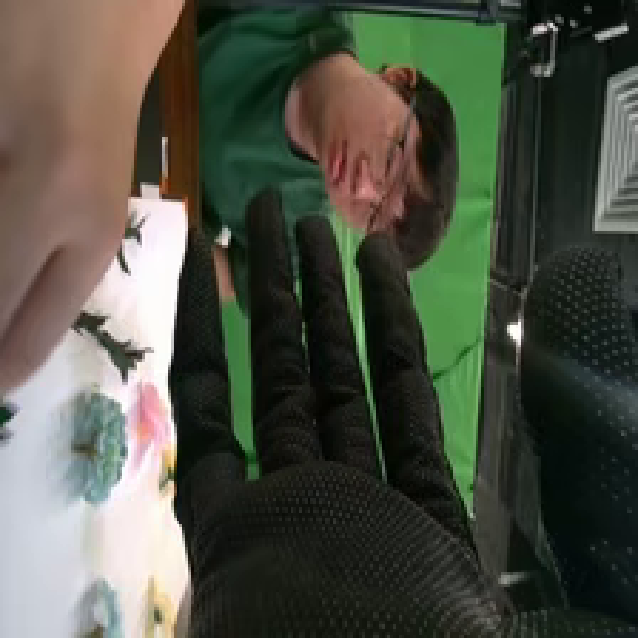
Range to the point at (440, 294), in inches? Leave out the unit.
54.8

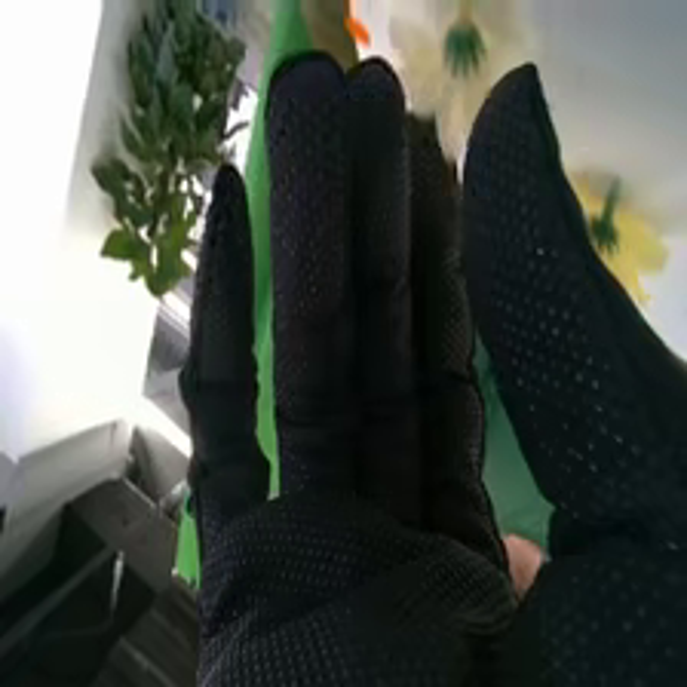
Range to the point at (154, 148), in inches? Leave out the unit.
91.2

